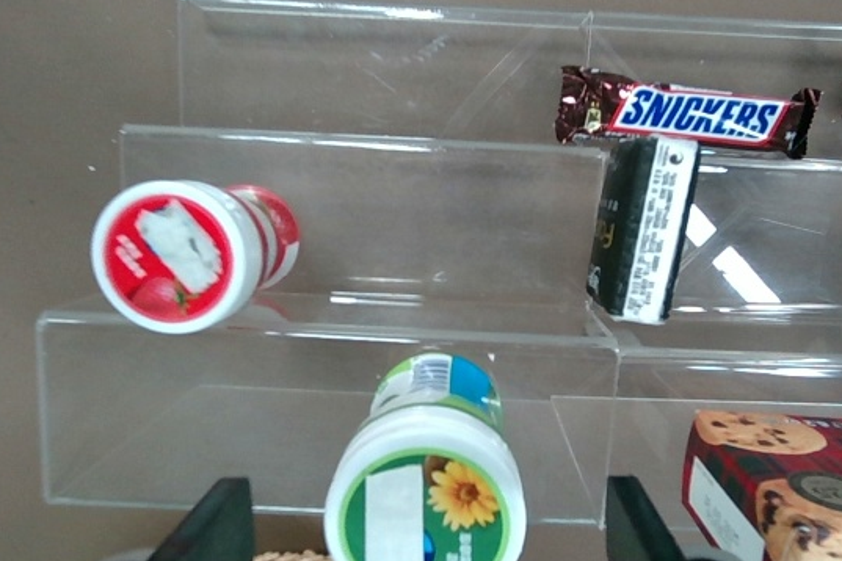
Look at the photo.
offset from gripper axis to the green gum (centimetres; use signs: + is right and down): [-0.1, 1.0]
